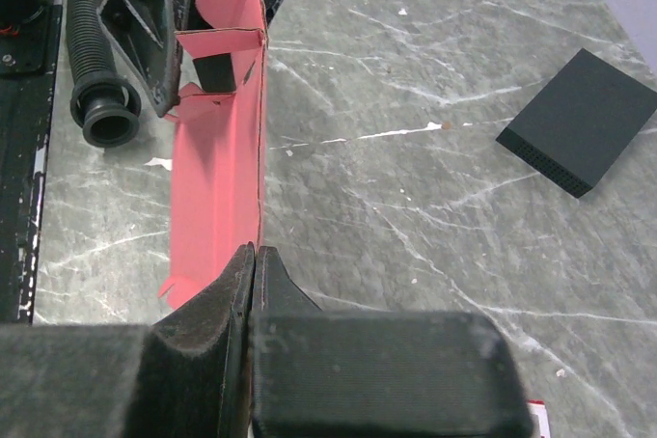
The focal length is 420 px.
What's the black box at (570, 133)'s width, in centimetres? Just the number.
9.9
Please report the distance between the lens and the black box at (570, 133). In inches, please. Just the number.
16.8
